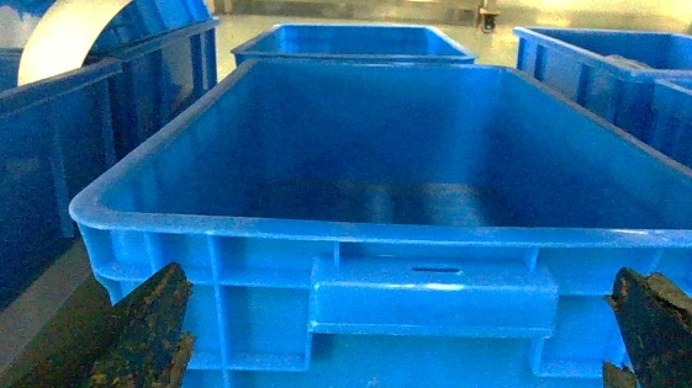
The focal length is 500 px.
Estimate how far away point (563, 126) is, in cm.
42.4
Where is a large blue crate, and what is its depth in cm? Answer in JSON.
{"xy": [411, 44], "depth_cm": 100.2}
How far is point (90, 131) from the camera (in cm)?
52.3
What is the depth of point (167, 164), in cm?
29.6
